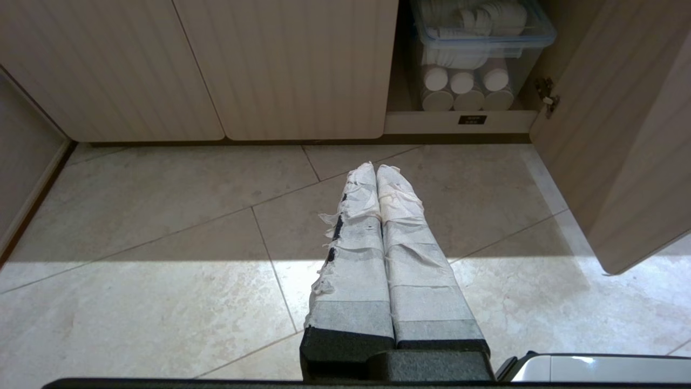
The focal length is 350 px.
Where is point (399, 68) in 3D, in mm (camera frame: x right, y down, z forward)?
(157, -388, 1032)

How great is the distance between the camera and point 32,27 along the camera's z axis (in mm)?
684

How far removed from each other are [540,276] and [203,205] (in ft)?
2.700

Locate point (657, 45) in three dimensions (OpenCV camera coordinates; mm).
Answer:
(508, -253, 571)

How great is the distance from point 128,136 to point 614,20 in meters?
1.130

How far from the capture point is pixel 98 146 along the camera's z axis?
1012 mm

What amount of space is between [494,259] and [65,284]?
0.966 metres

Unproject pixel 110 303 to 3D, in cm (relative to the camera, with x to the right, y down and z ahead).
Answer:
(-50.5, 22.2, 75.0)

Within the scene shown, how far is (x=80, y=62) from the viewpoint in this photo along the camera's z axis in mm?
749

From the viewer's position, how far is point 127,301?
75.3 cm

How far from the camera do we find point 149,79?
0.782 metres

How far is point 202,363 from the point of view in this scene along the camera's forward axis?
2.242 feet

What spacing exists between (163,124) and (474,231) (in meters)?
0.827

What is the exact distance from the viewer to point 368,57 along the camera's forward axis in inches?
29.47

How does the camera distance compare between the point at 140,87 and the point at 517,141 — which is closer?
the point at 140,87

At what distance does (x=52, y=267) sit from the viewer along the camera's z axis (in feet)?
2.626

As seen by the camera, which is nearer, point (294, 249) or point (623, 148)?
point (623, 148)

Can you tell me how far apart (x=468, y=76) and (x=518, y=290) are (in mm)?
517

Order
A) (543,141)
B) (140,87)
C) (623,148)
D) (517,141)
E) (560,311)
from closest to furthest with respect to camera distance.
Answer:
(623,148) < (560,311) < (140,87) < (543,141) < (517,141)

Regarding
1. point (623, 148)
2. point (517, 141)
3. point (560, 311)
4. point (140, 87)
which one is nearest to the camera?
point (623, 148)

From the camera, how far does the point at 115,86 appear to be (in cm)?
79.6

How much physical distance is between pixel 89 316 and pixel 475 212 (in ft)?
2.958

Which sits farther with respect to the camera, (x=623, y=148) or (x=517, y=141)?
(x=517, y=141)
